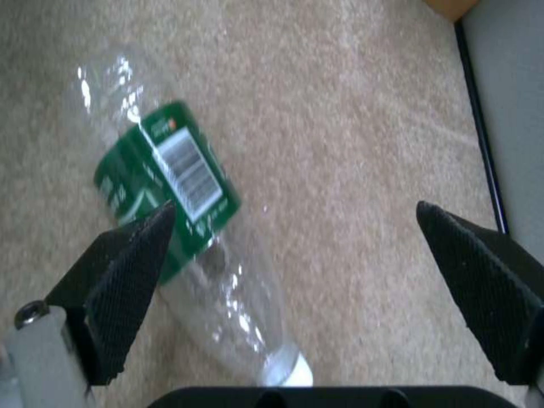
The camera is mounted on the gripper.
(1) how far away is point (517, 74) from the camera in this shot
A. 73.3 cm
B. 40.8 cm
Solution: B
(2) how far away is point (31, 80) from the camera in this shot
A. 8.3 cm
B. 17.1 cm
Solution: B
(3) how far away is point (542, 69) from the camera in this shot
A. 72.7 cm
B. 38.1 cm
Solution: B
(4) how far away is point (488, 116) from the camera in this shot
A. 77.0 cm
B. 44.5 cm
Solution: B
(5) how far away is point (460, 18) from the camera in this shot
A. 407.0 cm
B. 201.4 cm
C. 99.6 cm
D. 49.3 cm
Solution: D
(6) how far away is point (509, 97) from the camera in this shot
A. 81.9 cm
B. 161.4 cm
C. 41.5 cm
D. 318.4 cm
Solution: C
